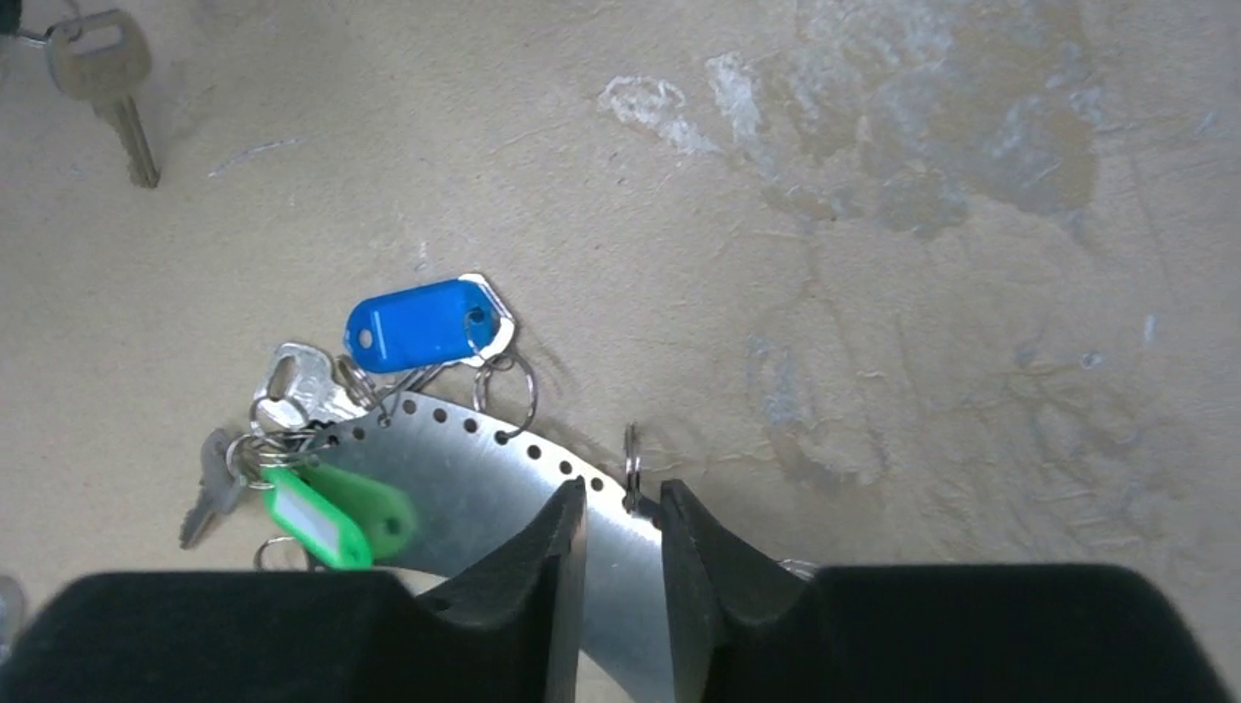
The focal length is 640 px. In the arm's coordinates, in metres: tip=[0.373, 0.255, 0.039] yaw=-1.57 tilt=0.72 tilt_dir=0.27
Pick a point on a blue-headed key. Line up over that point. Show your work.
Blue-headed key: at (441, 322)
Going straight down, the gripper lands at: (644, 446)
Gap right in the picture ≈ -0.056 m
Gap up in the picture ≈ 0.033 m
Picture right, in the arm's axes = (cos(yaw), sin(yaw)) = (cos(-1.57), sin(-1.57)) = (0.001, -1.000)
Picture up, in the arm's axes = (-sin(yaw), cos(yaw)) = (1.000, 0.001)
Move = gap right · picture right + gap up · picture up = -0.056 · (0.001, -1.000) + 0.033 · (1.000, 0.001) = (0.033, 0.056) m
Goal = tip + move = (0.373, 0.255) + (0.033, 0.056) = (0.406, 0.311) m
Distance to move = √(0.033² + 0.056²) = 0.065 m
Lined up to begin with (within 0.02 m)? 0.065 ≥ 0.02, so no
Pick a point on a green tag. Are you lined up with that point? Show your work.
Green tag: at (303, 511)
Going straight down, the gripper lands at: (644, 446)
Gap right in the picture ≈ -0.098 m
Gap up in the picture ≈ -0.022 m
Picture right, in the arm's axes = (cos(yaw), sin(yaw)) = (cos(-1.57), sin(-1.57)) = (0.001, -1.000)
Picture up, in the arm's axes = (-sin(yaw), cos(yaw)) = (1.000, 0.001)
Move = gap right · picture right + gap up · picture up = -0.098 · (0.001, -1.000) + (-0.022) · (1.000, 0.001) = (-0.022, 0.098) m
Goal = tip + move = (0.373, 0.255) + (-0.022, 0.098) = (0.351, 0.353) m
Distance to move = √((-0.022)² + 0.098²) = 0.100 m
Lined up (within 0.02 m)? 0.100 ≥ 0.02, so no
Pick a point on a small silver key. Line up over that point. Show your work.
Small silver key: at (221, 486)
Going straight down, the gripper lands at: (644, 446)
Gap right in the picture ≈ -0.143 m
Gap up in the picture ≈ -0.023 m
Picture right, in the arm's axes = (cos(yaw), sin(yaw)) = (cos(-1.57), sin(-1.57)) = (0.001, -1.000)
Picture up, in the arm's axes = (-sin(yaw), cos(yaw)) = (1.000, 0.001)
Move = gap right · picture right + gap up · picture up = -0.143 · (0.001, -1.000) + (-0.023) · (1.000, 0.001) = (-0.023, 0.143) m
Goal = tip + move = (0.373, 0.255) + (-0.023, 0.143) = (0.350, 0.398) m
Distance to move = √((-0.023)² + 0.143²) = 0.145 m
Lined up to begin with (within 0.02 m)? 0.145 ≥ 0.02, so no
